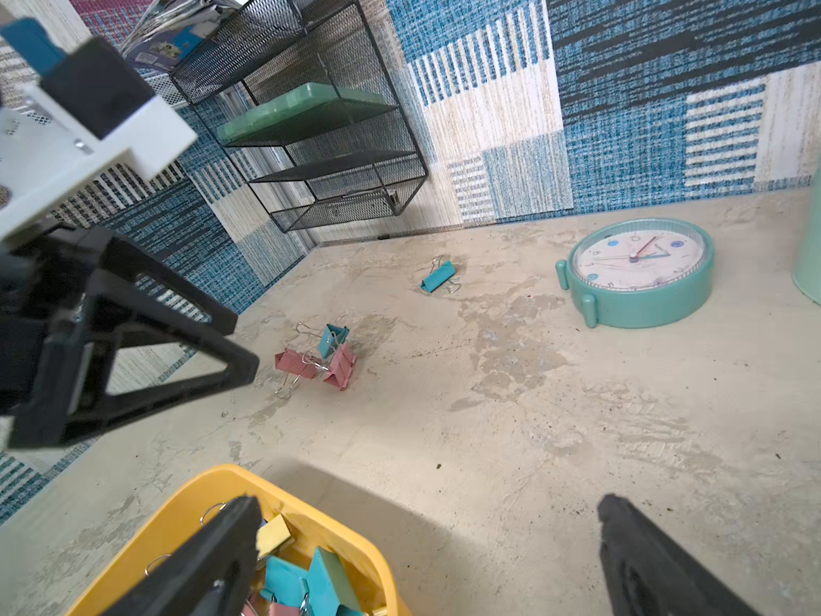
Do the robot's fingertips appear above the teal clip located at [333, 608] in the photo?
Yes.
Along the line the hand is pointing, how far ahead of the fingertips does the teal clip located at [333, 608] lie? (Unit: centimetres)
About 5.8 cm, forward only.
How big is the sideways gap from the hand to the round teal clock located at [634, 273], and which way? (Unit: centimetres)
From here, 19.4 cm right.
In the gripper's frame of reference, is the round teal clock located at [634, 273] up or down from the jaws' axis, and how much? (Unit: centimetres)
It's 3.1 cm down in the gripper's frame.
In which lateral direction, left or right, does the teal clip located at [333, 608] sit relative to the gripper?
It's left for the teal clip located at [333, 608].
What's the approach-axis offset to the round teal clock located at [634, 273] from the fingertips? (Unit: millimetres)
261 mm more.
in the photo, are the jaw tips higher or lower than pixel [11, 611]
The jaw tips are higher in the photo.
